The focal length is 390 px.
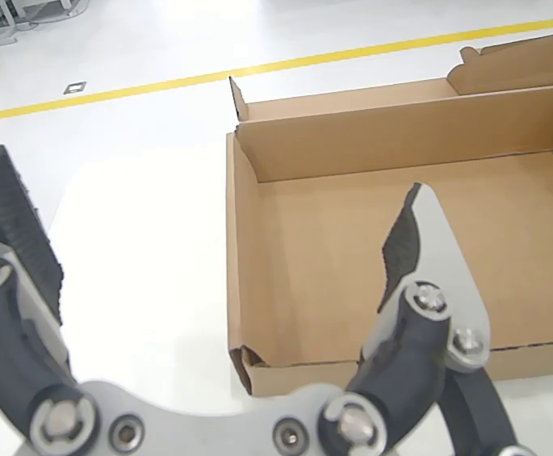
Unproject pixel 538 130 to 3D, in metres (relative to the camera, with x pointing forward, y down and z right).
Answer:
(0.390, -0.093, 0.247)

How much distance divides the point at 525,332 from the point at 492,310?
0.022m

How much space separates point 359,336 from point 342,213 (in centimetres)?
11.5

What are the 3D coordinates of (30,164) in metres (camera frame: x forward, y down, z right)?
(1.657, -0.289, -1.173)

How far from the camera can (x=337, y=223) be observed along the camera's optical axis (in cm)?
36.0

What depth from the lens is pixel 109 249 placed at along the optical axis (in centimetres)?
35.9

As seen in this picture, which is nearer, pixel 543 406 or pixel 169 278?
pixel 543 406

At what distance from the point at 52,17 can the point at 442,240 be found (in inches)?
158.31

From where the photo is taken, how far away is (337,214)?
36.8cm

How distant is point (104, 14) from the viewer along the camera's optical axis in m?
2.856

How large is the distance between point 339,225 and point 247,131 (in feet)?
0.404

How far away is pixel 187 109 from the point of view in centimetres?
185.5

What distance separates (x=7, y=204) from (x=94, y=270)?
0.908ft

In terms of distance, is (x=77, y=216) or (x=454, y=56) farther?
(x=454, y=56)

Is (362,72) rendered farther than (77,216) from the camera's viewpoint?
Yes

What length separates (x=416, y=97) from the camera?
0.582 m

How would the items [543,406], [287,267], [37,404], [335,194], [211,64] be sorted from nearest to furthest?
[37,404]
[543,406]
[287,267]
[335,194]
[211,64]

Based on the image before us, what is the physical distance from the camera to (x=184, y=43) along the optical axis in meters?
2.344

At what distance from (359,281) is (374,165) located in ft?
0.434

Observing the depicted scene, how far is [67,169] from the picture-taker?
1.619 meters

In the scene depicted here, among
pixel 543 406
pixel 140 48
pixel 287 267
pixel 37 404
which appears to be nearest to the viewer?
pixel 37 404

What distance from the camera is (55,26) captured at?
112.25 inches

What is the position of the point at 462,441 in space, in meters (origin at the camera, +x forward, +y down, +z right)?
(0.085, 0.041, 0.035)
